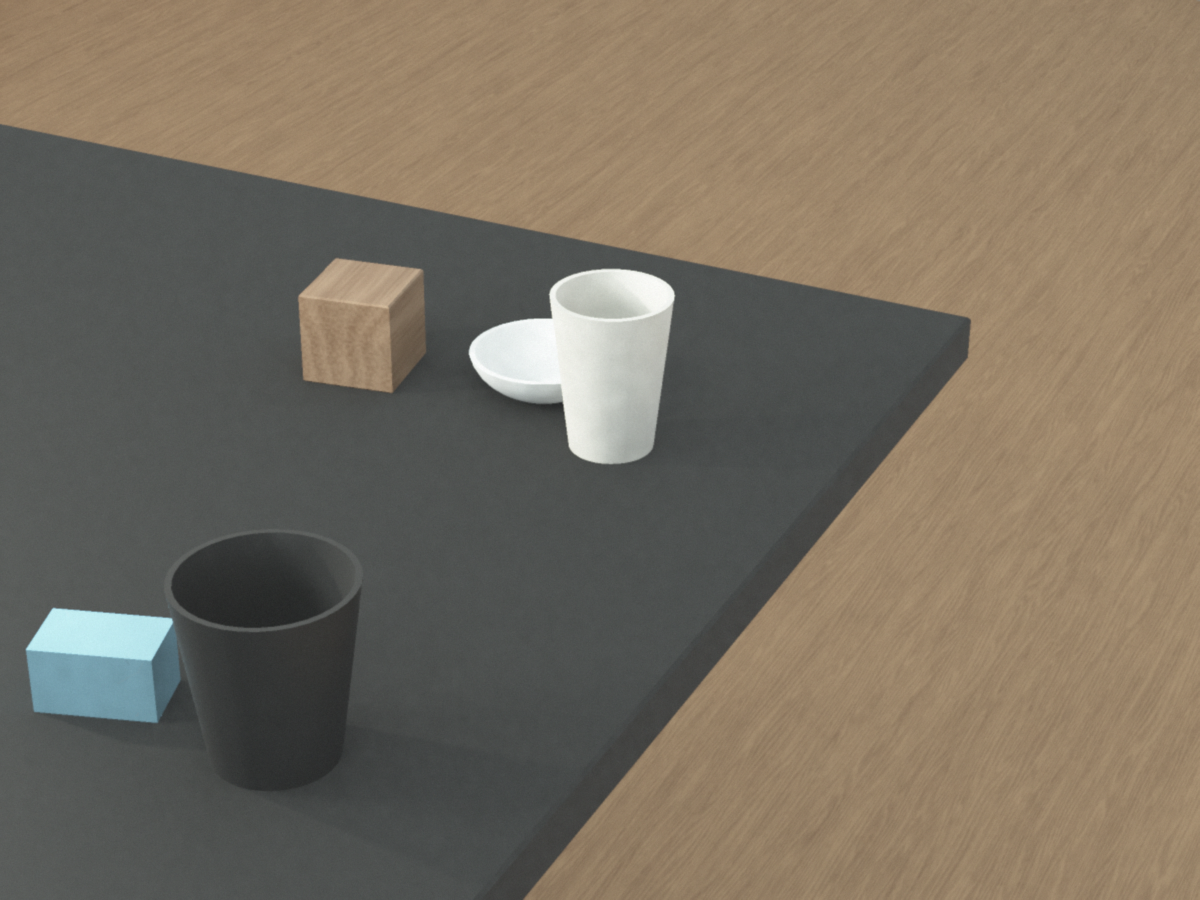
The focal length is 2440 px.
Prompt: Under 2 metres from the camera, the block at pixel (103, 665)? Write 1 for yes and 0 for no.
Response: 1

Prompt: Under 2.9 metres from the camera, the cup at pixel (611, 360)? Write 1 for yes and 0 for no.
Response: 1

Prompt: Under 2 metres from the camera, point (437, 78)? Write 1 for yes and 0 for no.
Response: 0

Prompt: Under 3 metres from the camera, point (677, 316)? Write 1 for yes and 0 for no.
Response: 1

